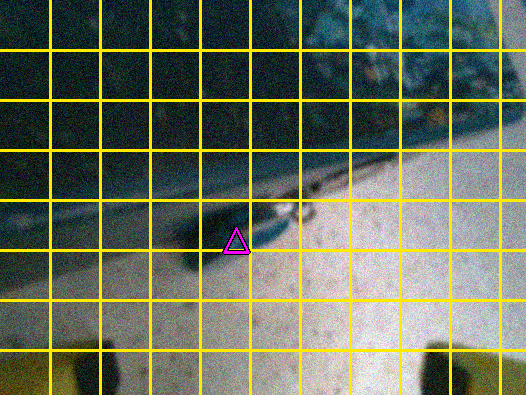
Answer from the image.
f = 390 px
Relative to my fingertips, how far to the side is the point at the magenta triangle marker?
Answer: left by 8 mm
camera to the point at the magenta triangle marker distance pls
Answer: approx. 100 mm
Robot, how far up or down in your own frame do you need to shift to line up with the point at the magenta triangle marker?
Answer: up by 22 mm
